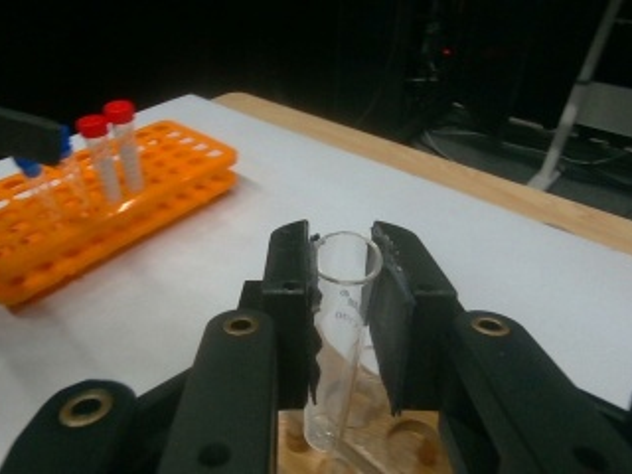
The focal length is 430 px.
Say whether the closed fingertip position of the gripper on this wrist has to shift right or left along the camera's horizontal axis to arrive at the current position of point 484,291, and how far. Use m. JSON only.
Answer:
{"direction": "right", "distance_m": 0.130}

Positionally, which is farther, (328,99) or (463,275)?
(328,99)

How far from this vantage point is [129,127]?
0.326m

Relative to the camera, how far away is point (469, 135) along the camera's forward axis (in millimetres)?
2024

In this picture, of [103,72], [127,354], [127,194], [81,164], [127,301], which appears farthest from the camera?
[103,72]

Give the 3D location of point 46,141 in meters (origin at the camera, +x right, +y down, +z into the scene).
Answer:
(-0.149, -0.053, 0.230)

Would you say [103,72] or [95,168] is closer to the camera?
[95,168]

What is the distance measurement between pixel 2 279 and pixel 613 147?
226.0 centimetres

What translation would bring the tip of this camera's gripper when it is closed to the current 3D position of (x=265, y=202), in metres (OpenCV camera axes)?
(-0.056, -0.042, 0.328)

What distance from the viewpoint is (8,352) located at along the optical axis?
0.286 meters

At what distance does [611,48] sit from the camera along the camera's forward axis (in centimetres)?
161.3

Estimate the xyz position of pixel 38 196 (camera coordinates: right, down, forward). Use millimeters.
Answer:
(-204, -30, 305)

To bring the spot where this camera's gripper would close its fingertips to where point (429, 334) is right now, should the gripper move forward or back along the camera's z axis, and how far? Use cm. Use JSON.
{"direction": "back", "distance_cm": 4.3}

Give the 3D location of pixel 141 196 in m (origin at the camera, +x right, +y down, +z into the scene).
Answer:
(-0.149, -0.034, 0.359)

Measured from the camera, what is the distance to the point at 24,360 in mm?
282

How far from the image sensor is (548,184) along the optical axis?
164.9 cm

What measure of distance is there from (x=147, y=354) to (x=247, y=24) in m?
1.663

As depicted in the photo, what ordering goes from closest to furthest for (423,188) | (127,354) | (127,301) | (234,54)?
(127,354), (127,301), (423,188), (234,54)

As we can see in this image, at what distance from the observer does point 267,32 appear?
66.37 inches

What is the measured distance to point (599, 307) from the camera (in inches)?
13.28

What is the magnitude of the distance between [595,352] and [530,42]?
1.469 meters

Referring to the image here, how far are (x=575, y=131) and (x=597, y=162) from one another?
0.245m

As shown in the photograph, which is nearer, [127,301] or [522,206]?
[127,301]

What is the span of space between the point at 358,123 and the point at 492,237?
138.7 cm

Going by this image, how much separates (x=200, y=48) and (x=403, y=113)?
838 mm

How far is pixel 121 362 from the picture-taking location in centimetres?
28.4

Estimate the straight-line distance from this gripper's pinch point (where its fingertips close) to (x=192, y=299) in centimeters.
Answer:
24.5
